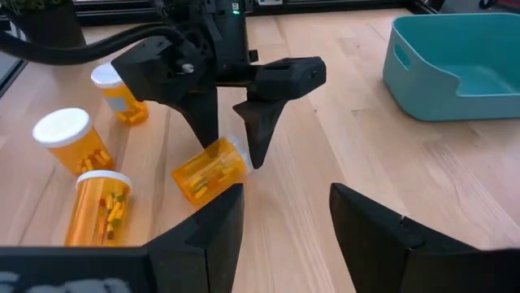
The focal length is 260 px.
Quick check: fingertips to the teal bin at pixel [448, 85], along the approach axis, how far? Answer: ~0.188 m
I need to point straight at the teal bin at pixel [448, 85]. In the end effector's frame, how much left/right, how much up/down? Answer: 0.188 m to the right, then 0.020 m up
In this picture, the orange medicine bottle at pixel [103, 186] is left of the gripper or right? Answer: Left
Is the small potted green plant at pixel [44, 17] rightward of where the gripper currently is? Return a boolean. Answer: False
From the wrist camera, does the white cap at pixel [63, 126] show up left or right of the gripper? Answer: Left
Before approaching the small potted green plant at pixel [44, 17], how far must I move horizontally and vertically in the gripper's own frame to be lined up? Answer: 0.310 m to the left, then 0.097 m up
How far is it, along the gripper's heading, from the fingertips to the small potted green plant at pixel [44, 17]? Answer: ~0.302 m
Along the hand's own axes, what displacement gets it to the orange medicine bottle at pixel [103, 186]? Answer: 0.148 m to the left, then 0.056 m down, then 0.105 m forward
